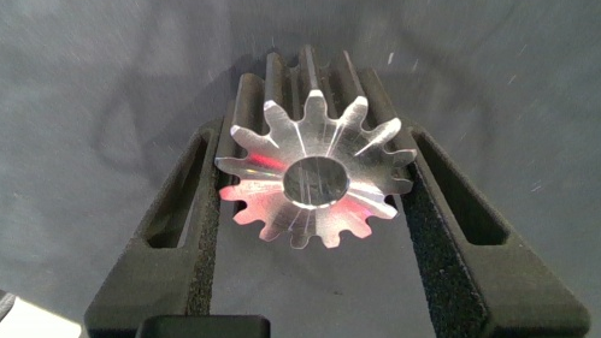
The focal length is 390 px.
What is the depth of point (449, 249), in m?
0.08
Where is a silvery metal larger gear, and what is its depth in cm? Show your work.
Location: (314, 171)
Endpoints: (243, 77), (369, 235)
Span in pixels = sqrt((369 - 243)^2 + (235 - 77)^2) = 202 px
Physical span ≈ 5.6 cm
Distance = focal length * physical span / span in pixels = 390 * 5.6 / 202 = 10.8 cm
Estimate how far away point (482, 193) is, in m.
0.17
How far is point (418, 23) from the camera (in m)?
0.13
